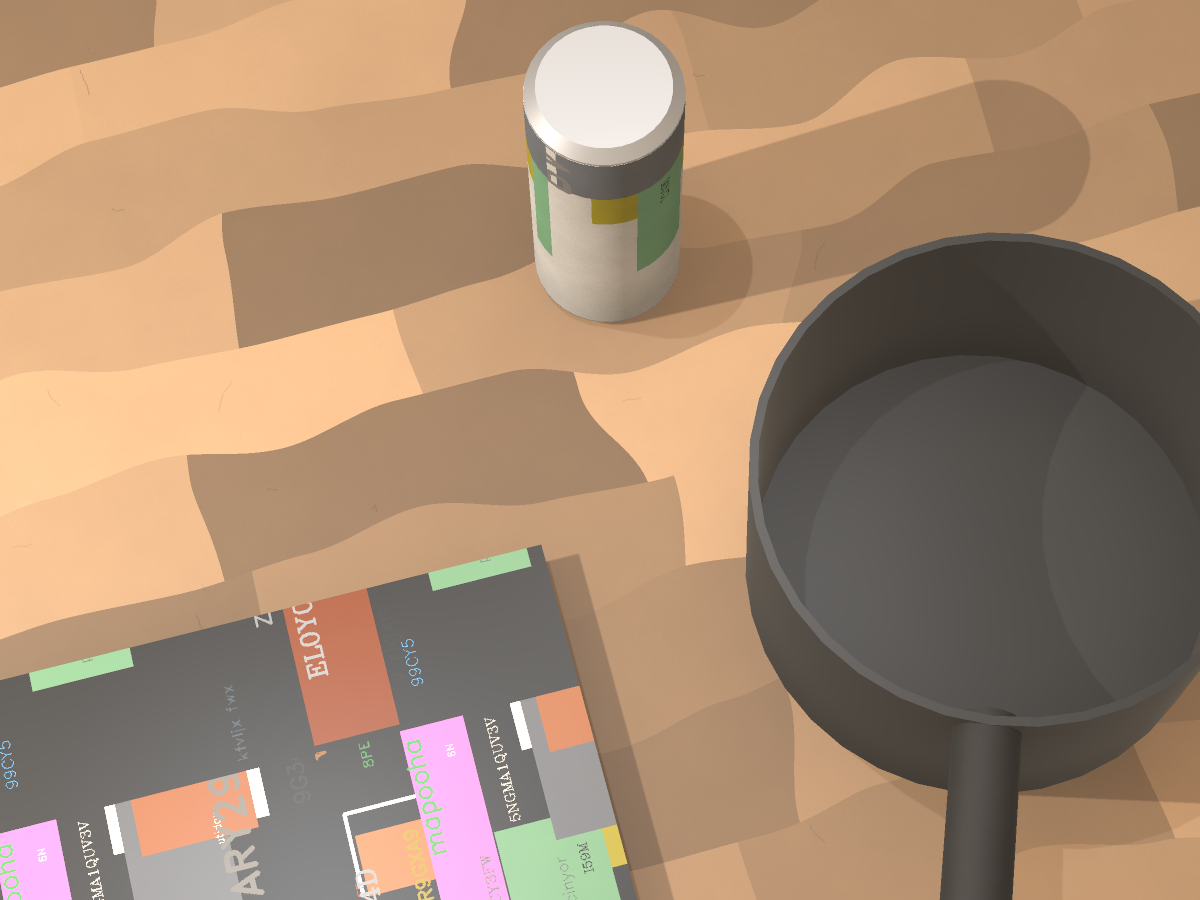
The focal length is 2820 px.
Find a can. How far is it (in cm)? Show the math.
Position in the image: (605, 168)
Opposite edges: (528, 171), (682, 171)
Apparent size = 682 - 528 = 154 px
Physical size ≈ 5.2 cm
Distance from the camera = focal length × physical size / apparent size = 2820 × 5.2 / 154 = 95.2 cm
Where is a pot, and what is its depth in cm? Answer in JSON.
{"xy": [982, 522], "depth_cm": 99.6}
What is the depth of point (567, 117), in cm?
91.0
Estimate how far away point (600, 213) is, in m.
0.941
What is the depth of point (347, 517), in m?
1.004
